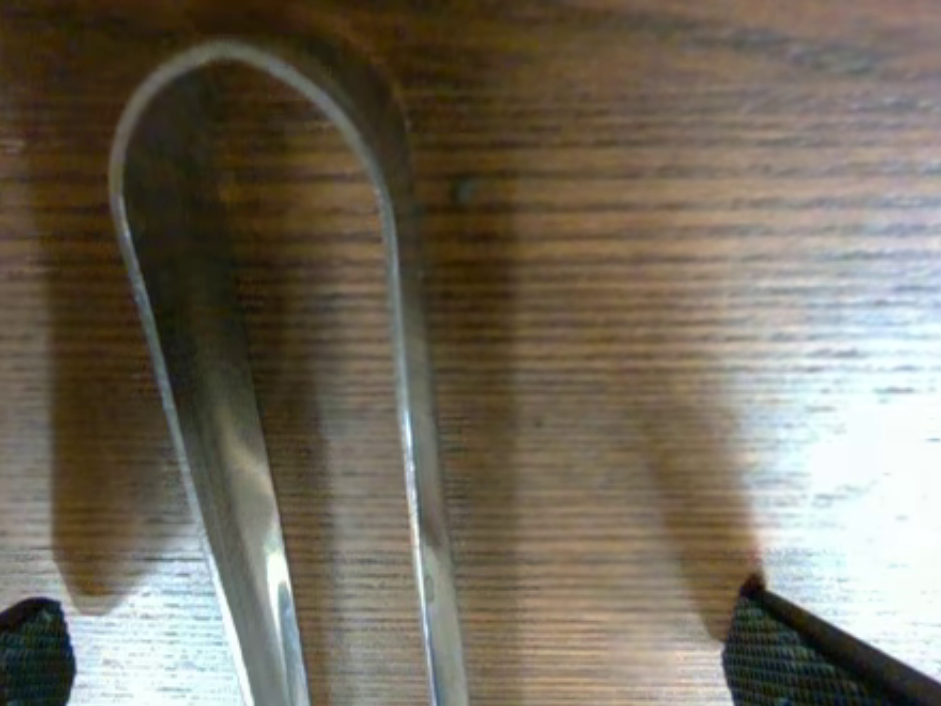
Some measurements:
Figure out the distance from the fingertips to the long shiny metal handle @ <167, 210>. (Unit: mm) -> 62 mm.
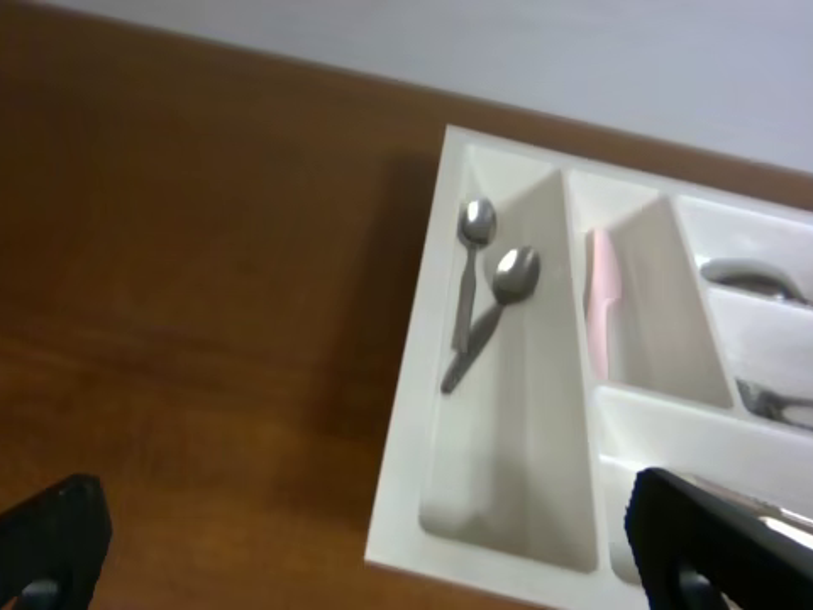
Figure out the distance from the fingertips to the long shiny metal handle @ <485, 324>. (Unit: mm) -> 271 mm.
